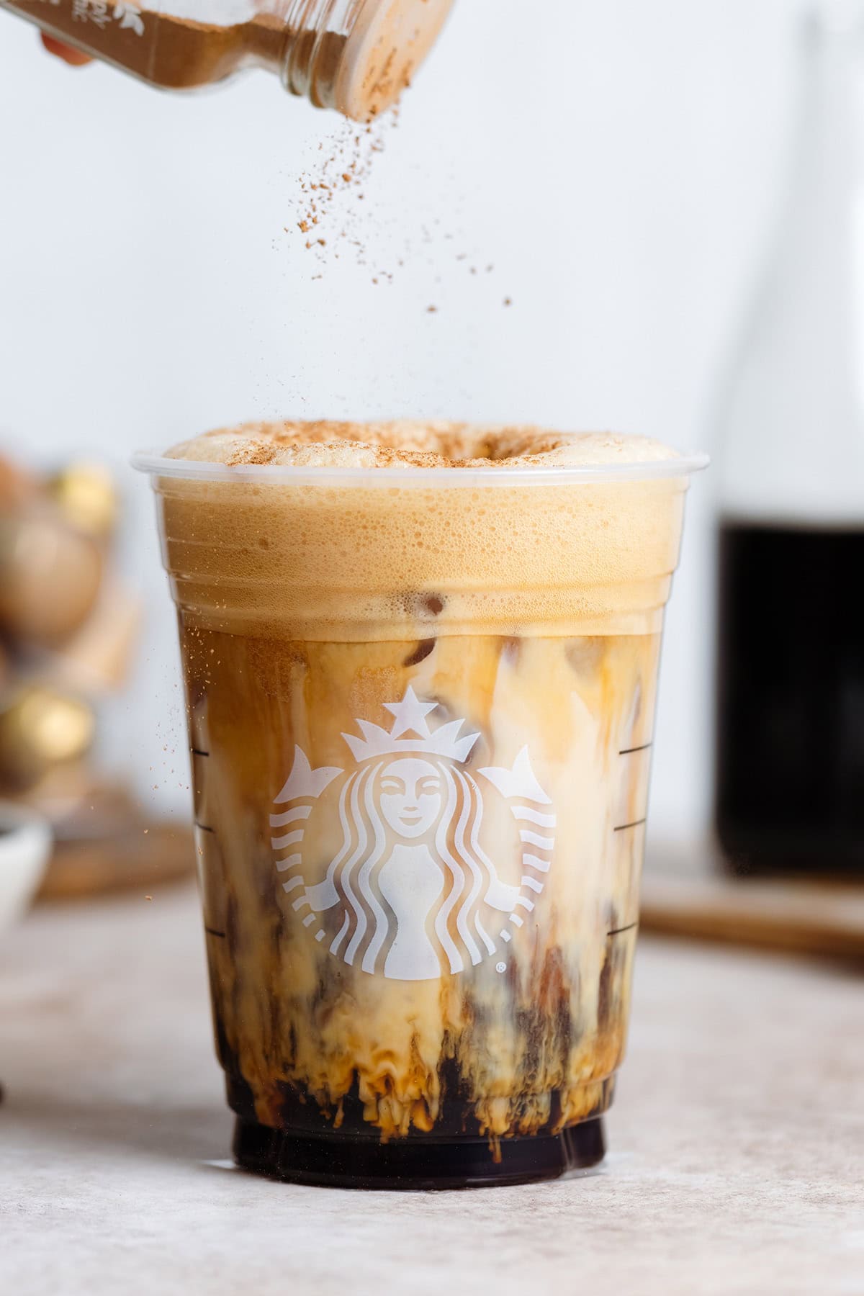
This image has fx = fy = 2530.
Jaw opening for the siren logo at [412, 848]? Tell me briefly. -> Just about 4.8 centimetres.
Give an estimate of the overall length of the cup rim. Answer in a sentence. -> I'd put the cup rim at 9.6 centimetres.
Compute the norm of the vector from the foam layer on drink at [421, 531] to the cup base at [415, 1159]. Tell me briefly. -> Just about 11.1 centimetres.
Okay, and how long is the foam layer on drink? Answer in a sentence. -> I'd guess 8.7 centimetres.
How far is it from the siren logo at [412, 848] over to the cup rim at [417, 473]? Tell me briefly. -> About 6.4 centimetres apart.
